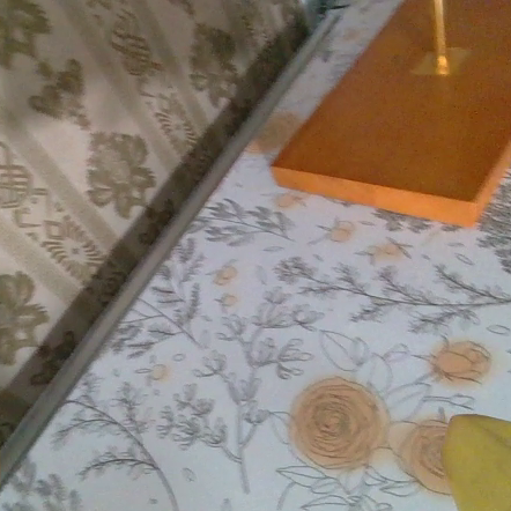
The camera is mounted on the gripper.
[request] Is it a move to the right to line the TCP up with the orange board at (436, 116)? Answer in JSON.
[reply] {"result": true}
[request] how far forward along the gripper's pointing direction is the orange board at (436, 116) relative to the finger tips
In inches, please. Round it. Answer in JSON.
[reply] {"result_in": 8}
